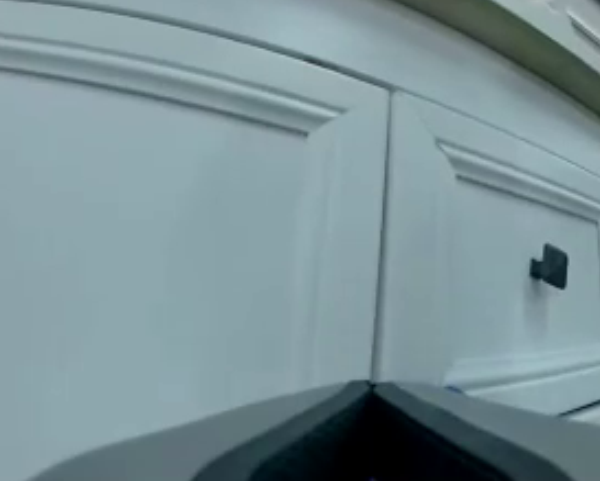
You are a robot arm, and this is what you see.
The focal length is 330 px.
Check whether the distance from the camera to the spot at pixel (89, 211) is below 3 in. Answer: No.
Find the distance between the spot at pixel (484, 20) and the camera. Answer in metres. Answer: About 0.22 m.
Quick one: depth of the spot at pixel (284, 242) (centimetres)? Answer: About 17 cm.
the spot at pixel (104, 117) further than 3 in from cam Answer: Yes.
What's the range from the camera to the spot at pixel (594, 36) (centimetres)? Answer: About 161 cm.
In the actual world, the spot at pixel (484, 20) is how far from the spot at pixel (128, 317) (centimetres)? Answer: About 33 cm.
